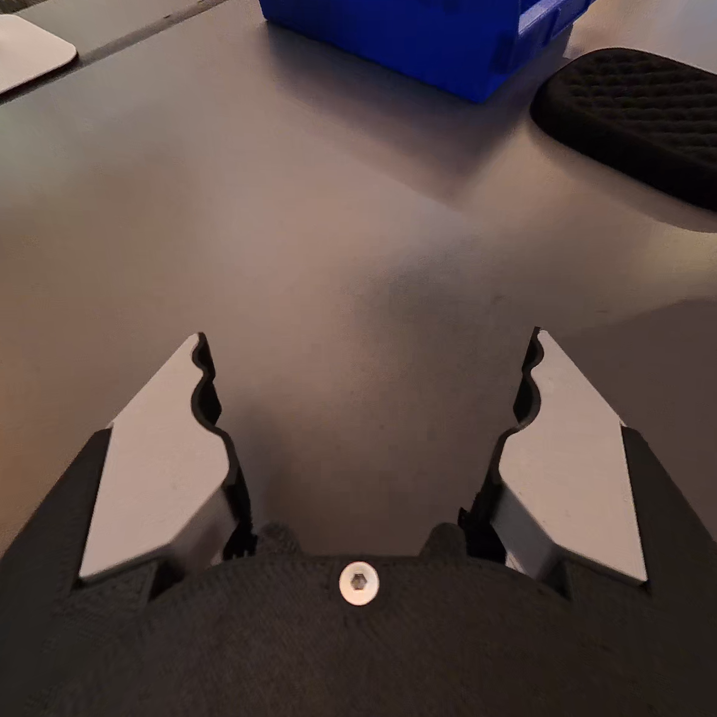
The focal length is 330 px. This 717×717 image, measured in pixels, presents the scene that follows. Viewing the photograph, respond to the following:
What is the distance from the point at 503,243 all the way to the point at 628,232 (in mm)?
81

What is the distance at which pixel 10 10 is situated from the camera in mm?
2102

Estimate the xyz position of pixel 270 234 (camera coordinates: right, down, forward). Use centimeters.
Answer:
(-5.7, -8.2, 22.0)

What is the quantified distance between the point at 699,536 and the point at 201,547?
0.091 meters

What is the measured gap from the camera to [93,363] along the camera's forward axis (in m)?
0.185

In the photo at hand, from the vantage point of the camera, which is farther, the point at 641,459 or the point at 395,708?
the point at 641,459

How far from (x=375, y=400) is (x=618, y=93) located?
298 millimetres

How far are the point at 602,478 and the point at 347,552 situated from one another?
107mm

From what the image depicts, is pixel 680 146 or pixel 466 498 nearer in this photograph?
pixel 466 498

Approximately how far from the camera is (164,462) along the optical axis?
0.076 m

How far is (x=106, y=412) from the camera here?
0.566ft

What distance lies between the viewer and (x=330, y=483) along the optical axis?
15.3 centimetres

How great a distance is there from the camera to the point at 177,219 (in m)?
0.229

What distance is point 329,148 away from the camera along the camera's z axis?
0.256m

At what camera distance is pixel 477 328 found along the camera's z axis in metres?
0.183

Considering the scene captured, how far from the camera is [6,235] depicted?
0.230 metres

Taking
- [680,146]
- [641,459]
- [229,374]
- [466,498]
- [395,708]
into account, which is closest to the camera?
[395,708]

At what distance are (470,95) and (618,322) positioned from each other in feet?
0.731

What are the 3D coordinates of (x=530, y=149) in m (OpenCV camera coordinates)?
(0.131, -0.160, 0.245)

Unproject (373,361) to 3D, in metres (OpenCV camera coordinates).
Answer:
(0.008, 0.001, 0.177)

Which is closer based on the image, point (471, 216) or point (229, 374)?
point (229, 374)

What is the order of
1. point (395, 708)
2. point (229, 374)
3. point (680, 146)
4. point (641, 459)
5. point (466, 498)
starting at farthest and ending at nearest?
1. point (680, 146)
2. point (229, 374)
3. point (466, 498)
4. point (641, 459)
5. point (395, 708)

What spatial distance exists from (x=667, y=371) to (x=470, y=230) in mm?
132
